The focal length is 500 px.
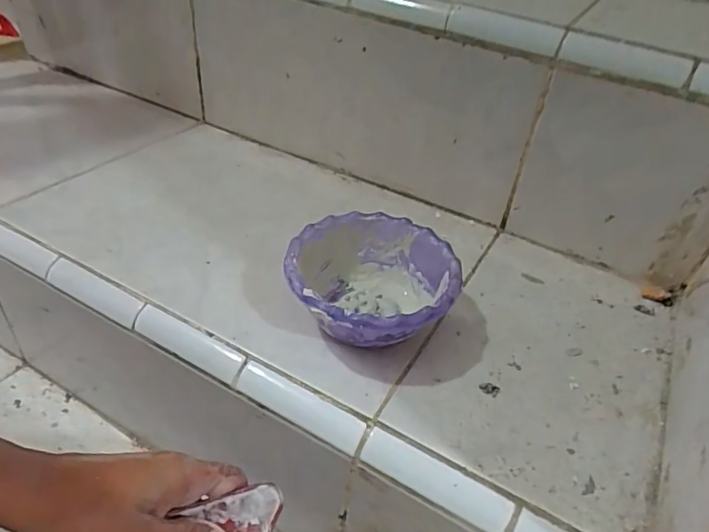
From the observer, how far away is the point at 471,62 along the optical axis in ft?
1.484

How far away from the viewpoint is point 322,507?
1.279 ft

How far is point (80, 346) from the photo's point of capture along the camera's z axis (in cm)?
50.6

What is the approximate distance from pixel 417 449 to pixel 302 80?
41.4 centimetres

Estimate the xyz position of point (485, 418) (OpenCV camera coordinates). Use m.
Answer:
(0.090, 0.104, 0.339)

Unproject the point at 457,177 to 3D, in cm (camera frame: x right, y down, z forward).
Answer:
(10.7, -9.1, 51.9)

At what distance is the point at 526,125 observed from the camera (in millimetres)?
451

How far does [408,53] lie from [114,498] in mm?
430

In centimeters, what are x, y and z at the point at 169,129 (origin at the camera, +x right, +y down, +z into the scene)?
(-23.6, -17.4, 65.8)

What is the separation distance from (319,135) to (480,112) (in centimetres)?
21.2

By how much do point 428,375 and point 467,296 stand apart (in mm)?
98

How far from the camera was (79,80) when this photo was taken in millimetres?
718

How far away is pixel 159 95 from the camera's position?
0.674 meters

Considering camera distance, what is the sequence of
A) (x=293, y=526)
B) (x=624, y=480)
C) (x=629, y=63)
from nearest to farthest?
(x=624, y=480) < (x=629, y=63) < (x=293, y=526)

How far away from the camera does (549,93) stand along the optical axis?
425 mm

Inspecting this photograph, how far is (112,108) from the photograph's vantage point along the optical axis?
686 millimetres

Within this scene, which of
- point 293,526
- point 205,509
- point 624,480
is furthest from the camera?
point 293,526

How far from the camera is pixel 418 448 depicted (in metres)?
0.321

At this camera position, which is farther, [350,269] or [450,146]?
[450,146]

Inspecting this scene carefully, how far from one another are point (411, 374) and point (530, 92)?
26.3 centimetres

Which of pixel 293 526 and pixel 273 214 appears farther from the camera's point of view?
pixel 273 214

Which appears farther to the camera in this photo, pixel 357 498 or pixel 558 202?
pixel 558 202

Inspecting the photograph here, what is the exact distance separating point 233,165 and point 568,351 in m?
0.399
